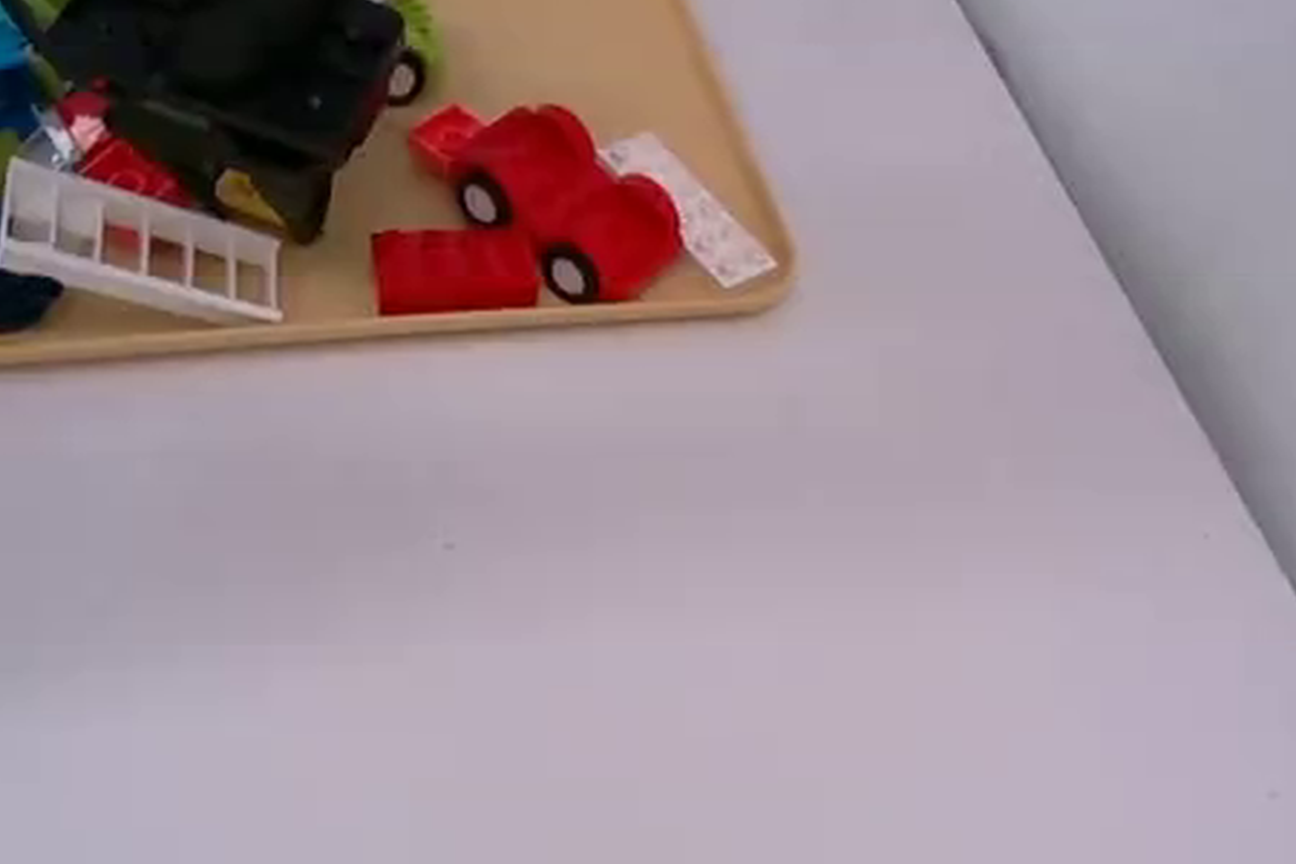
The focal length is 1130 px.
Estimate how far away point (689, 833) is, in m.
0.37
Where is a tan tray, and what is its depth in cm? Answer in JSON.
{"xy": [577, 21], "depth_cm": 57.7}
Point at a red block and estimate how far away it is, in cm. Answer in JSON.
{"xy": [430, 272], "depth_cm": 44.5}
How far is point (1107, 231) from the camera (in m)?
0.60
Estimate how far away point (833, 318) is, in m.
0.51
